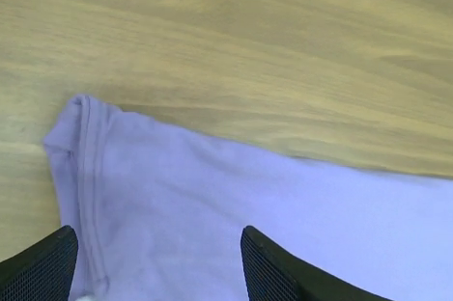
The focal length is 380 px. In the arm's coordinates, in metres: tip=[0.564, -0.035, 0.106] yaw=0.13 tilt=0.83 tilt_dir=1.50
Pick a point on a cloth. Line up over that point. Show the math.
Cloth: at (157, 197)
Spot straight below the gripper: (134, 210)
Offset right in the picture ≈ 0.013 m
Offset up in the picture ≈ 0.007 m
Picture right, in the arm's axes = (cos(yaw), sin(yaw)) = (cos(0.13), sin(0.13)) = (0.992, 0.130)
Picture up, in the arm's axes = (-sin(yaw), cos(yaw)) = (-0.130, 0.992)
Move = offset right × picture right + offset up × picture up = 0.013 × (0.992, 0.130) + 0.007 × (-0.130, 0.992) = (0.012, 0.009) m
Target = tip + move = (0.564, -0.035) + (0.012, 0.009) = (0.576, -0.026) m
Length of the move = √(0.012² + 0.009²) = 0.015 m
Lined up before moving (within 0.02 m)? 0.015 < 0.02, so yes
